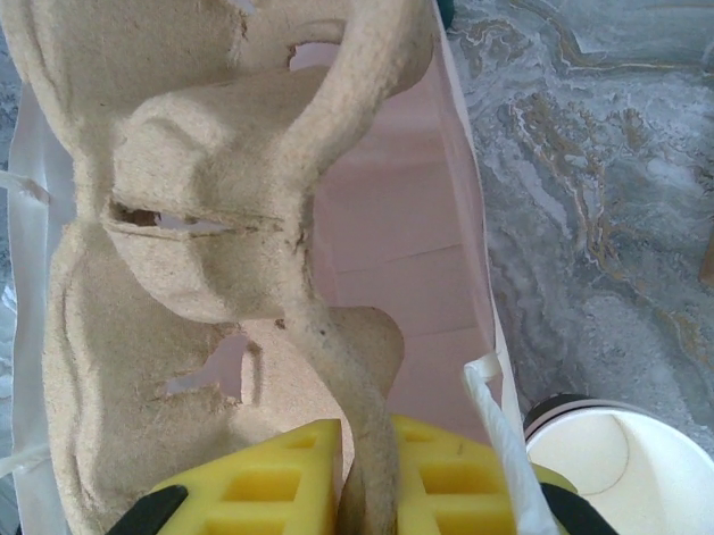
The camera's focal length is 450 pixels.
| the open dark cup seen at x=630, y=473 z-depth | 26.3 cm |
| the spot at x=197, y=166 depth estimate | 7.2 cm |
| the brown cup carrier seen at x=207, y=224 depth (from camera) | 7.7 cm |
